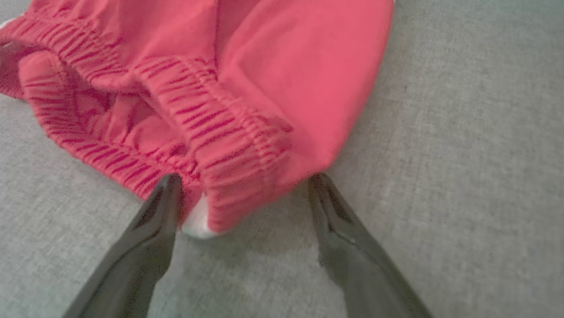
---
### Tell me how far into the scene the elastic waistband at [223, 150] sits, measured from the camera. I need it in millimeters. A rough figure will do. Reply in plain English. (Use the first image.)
The camera is 92 mm from the elastic waistband at [223, 150].

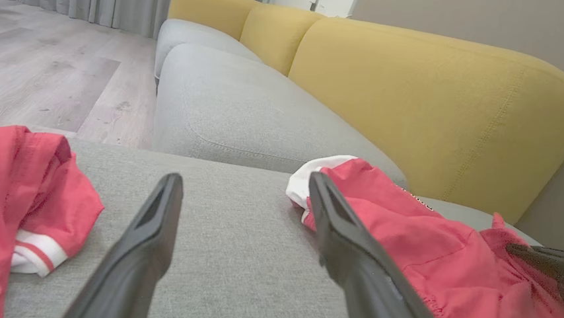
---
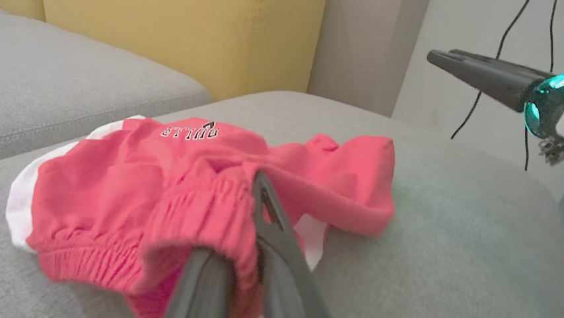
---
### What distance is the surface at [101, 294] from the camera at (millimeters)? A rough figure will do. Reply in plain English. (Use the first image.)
Around 62 mm.

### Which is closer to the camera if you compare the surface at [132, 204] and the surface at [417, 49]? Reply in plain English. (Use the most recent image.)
The surface at [132, 204] is in front.

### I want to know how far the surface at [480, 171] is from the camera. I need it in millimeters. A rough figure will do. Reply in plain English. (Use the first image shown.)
Estimated at 112 mm.

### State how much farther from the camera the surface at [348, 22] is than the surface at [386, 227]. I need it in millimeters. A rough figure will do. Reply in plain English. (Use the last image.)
It's 589 mm farther away.

